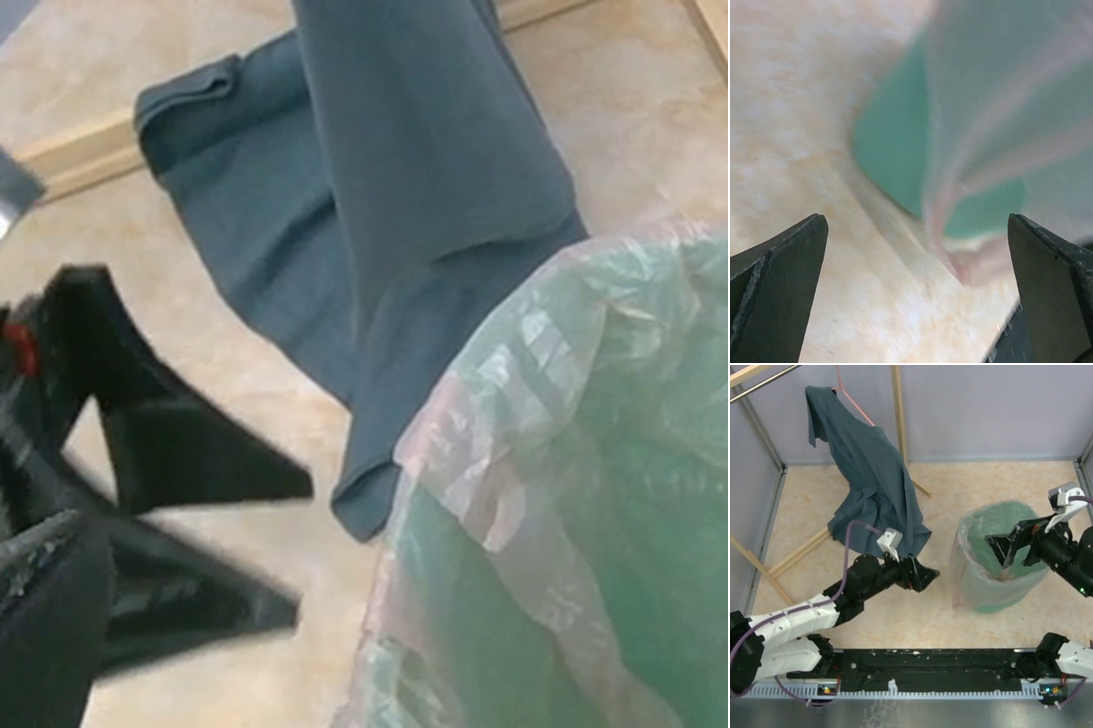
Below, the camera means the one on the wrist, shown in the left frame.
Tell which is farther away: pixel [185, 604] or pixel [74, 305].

pixel [74, 305]

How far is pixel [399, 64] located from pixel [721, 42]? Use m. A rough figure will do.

roughly 0.30m

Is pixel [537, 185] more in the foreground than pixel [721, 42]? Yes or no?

yes

